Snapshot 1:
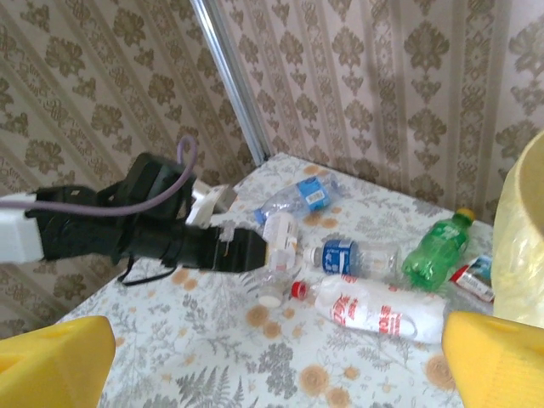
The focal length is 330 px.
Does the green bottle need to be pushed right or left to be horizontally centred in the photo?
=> Left.
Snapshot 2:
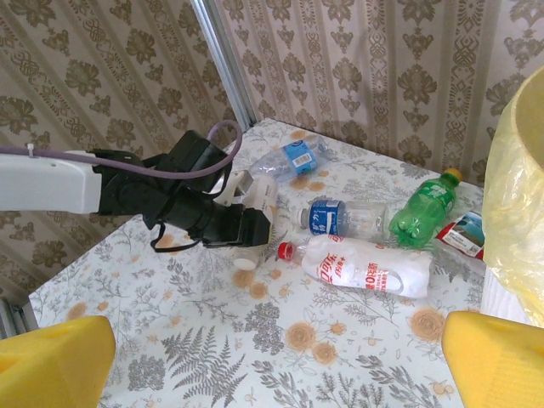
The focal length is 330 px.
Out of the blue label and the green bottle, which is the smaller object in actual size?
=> The blue label.
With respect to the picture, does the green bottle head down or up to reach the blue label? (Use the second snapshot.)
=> Up.
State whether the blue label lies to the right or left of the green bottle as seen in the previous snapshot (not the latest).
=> Left.
